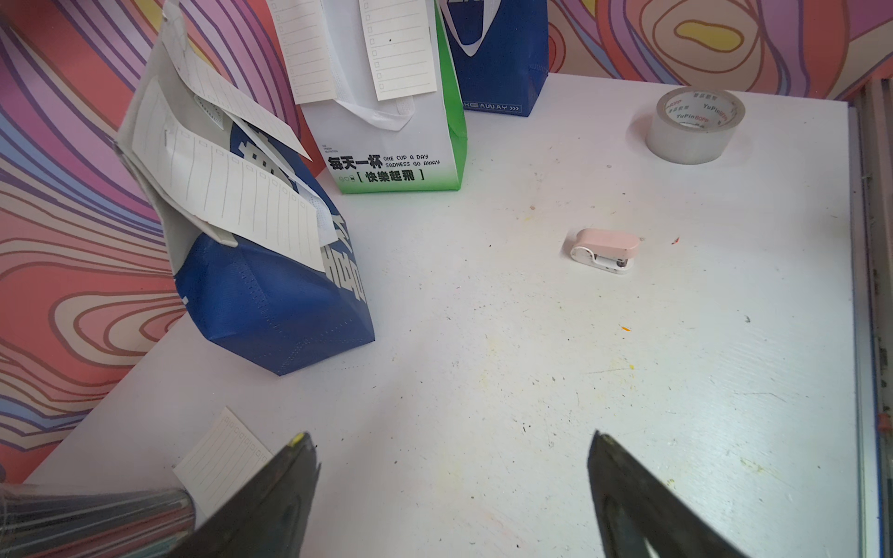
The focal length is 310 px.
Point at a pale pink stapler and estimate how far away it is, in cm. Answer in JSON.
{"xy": [606, 250], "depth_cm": 34.5}
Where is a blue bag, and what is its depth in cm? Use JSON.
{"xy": [497, 33], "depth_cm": 45.2}
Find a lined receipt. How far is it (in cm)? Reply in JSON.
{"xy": [218, 187], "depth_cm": 20.0}
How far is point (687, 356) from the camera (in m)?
0.30
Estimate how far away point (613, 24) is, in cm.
53.9
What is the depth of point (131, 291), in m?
0.40
